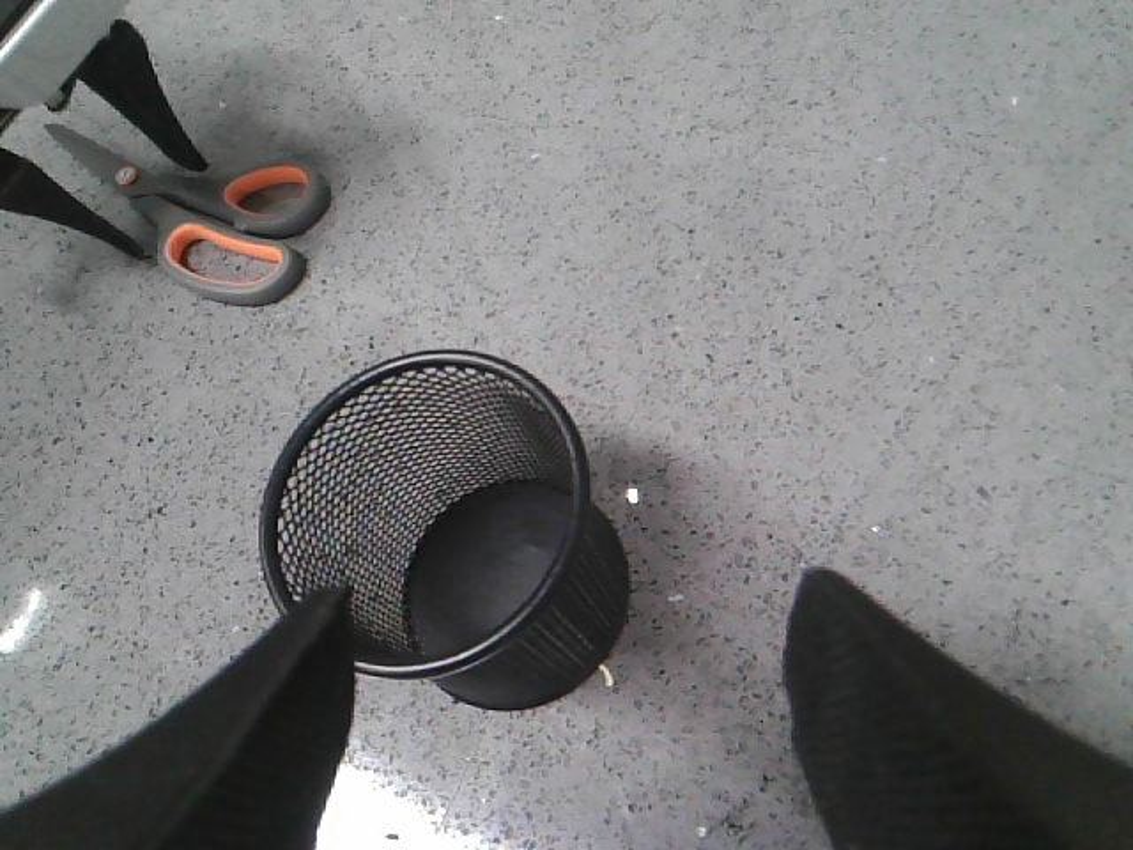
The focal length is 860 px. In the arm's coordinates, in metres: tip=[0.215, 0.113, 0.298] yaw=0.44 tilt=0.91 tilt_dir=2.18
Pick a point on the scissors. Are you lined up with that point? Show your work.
Scissors: pixel (190, 211)
Spot straight below the gripper: (705, 791)
Error right in the image ≈ -0.216 m
Error up in the image ≈ 0.264 m
Image right, in the arm's axes = (cos(yaw), sin(yaw)) = (cos(0.44), sin(0.44)) = (0.905, 0.426)
Image up, in the arm's axes = (-sin(yaw), cos(yaw)) = (-0.426, 0.905)
Move = error right × image right + error up × image up = -0.216 × (0.905, 0.426) + 0.264 × (-0.426, 0.905) = (-0.308, 0.147) m
Goal = tip + move = (0.215, 0.113) + (-0.308, 0.147) = (-0.093, 0.260) m
Distance to move = √((-0.308)² + 0.147²) = 0.341 m
Lined up (within 0.02 m)? 0.341 ≥ 0.02, so no
